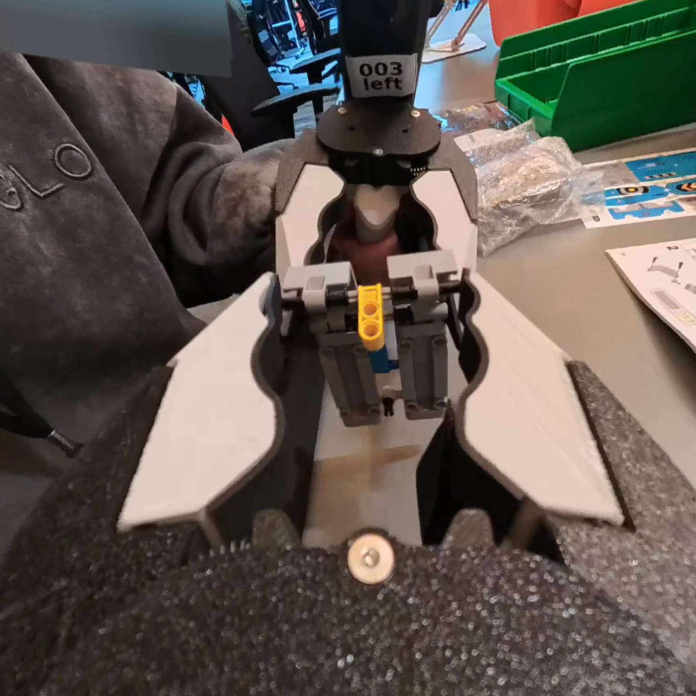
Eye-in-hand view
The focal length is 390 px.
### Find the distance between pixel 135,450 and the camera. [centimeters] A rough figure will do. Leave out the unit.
8

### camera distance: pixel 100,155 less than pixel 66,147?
No.

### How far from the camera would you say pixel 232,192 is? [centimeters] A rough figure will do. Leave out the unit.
34

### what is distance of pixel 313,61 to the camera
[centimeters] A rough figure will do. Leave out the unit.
131

